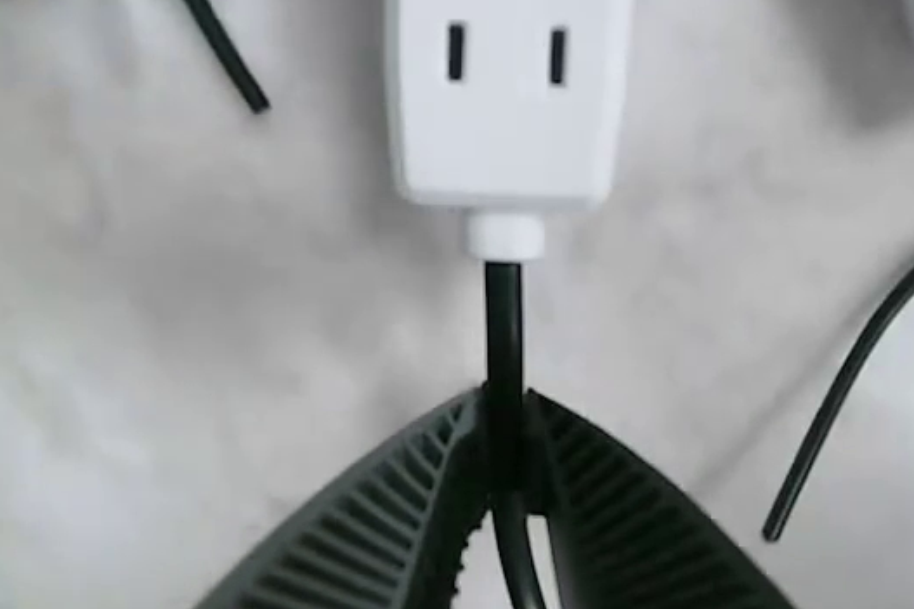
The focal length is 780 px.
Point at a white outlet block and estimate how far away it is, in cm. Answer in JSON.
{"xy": [507, 26], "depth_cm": 9.7}
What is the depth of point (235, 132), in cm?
13.3
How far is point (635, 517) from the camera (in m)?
0.097
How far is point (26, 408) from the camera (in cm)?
16.0
